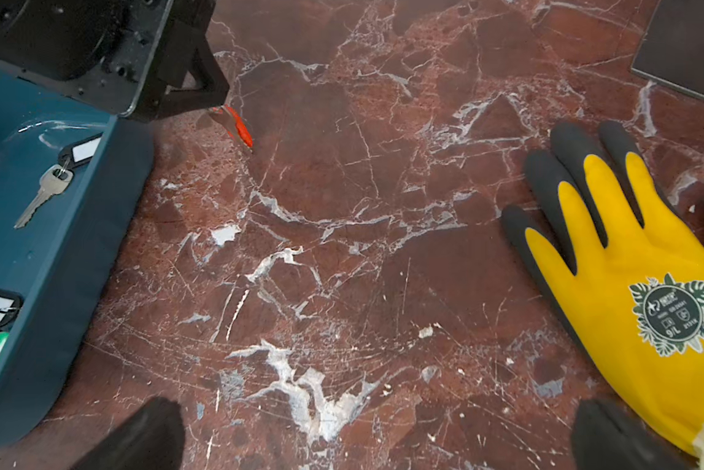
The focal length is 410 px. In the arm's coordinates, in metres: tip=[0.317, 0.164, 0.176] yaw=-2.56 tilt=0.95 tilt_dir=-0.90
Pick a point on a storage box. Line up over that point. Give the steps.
Storage box: pixel (106, 215)
Going straight down, the gripper lands at: (412, 413)
Gap right in the picture ≈ -0.201 m
Gap up in the picture ≈ 0.108 m
Picture right, in the arm's axes = (cos(yaw), sin(yaw)) = (cos(-2.56), sin(-2.56)) = (-0.836, -0.549)
Picture up, in the arm's axes = (-sin(yaw), cos(yaw)) = (0.549, -0.836)
Move = gap right × picture right + gap up × picture up = -0.201 × (-0.836, -0.549) + 0.108 × (0.549, -0.836) = (0.227, 0.020) m
New position = tip + move = (0.317, 0.164) + (0.227, 0.020) = (0.544, 0.184) m
Distance to move = √(0.227² + 0.020²) = 0.228 m
Lined up to begin with (within 0.02 m)? 0.228 ≥ 0.02, so no
